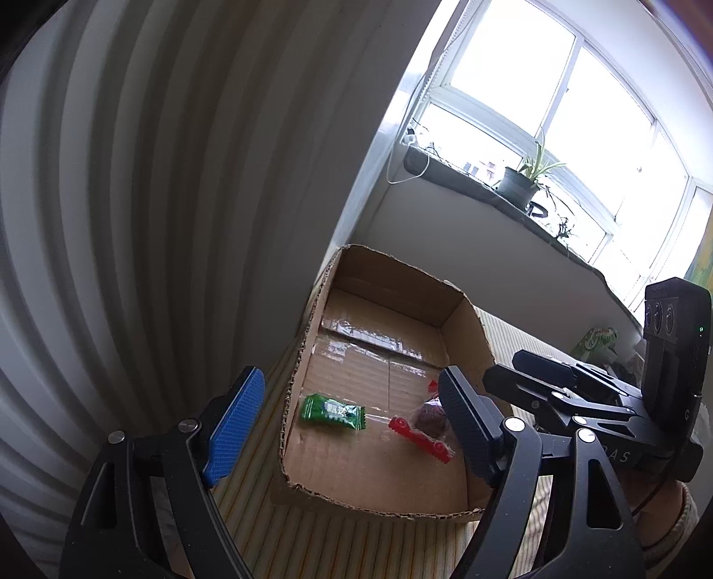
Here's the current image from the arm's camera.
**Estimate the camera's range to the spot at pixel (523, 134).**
approximately 1.128 m

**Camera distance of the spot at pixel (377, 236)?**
approximately 0.848 m

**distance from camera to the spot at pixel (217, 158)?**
approximately 0.174 m

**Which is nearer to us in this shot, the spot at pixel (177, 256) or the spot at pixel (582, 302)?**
the spot at pixel (177, 256)

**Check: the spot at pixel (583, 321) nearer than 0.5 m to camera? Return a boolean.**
false

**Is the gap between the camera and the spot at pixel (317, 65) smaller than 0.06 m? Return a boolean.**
false

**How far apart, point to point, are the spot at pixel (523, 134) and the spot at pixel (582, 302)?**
approximately 0.999 m

